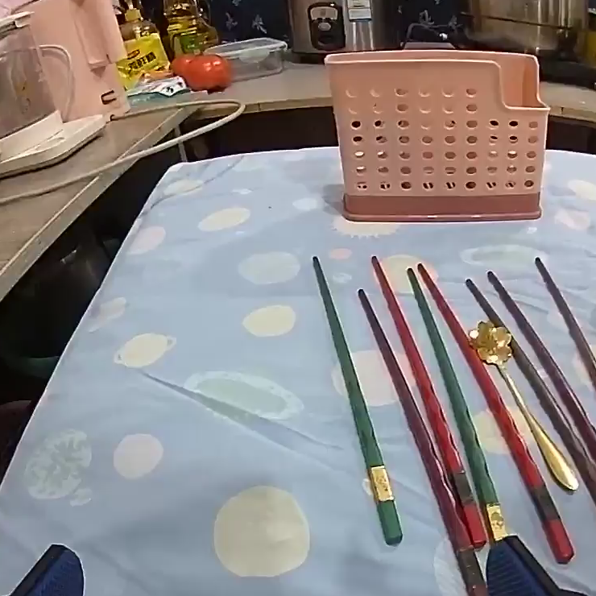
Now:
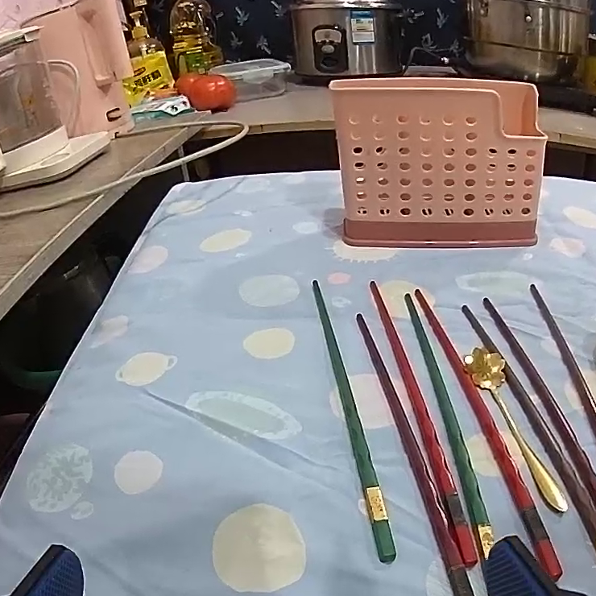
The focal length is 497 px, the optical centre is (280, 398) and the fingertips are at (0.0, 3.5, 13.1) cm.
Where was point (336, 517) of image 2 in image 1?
[341, 498]
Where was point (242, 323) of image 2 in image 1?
[241, 301]
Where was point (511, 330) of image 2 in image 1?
[516, 304]
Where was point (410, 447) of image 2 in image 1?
[415, 424]
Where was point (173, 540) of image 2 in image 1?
[174, 525]
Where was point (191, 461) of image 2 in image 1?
[191, 444]
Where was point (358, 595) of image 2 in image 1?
[365, 579]
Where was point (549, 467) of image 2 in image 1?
[559, 444]
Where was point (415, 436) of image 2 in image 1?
[421, 412]
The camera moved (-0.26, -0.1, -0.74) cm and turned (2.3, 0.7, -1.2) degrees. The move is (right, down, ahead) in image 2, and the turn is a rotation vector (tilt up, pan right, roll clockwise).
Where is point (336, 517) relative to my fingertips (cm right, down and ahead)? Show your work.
Match in image 1: (341, 498)
Lens distortion: small
With the camera's turn undone = (341, 498) rotated by (-2.3, -0.7, 1.2) degrees = (333, 520)
Parallax in x = 333 − 336 = -3 px, too small to triangulate
Estimated depth ≈ 23.9 cm
Right of the camera ≈ 2.8 cm
Down from the camera ≈ 5.9 cm
From the fingertips = (right, down, depth) − fingertips = (2.8, 5.9, 23.9) − (0.0, 3.5, 13.1) = (2.8, 2.4, 10.8) cm
Would closing now pinch that exact spot? no
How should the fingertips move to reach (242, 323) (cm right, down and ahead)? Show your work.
Match in image 1: (241, 301)
Lens distortion: small
With the camera's turn undone = (241, 301) rotated by (-2.3, -0.7, 1.2) degrees = (237, 321)
Parallax in x = 237 − 242 = -5 px, too small to triangulate
Estimated depth ≈ 36.6 cm
Right of the camera = (x − centre x) × depth / focal length = (242 − 280) × 36.6 / 497 = -2.8 cm
Down from the camera = (y − centre y) × depth / focal length = (323 − 398) × 36.6 / 497 = -5.5 cm
From the fingertips = (right, down, depth) − fingertips = (-2.8, -5.5, 36.6) − (0.0, 3.5, 13.1) = (-2.8, -9.0, 23.5) cm
Would closing now pinch that exact spot? no
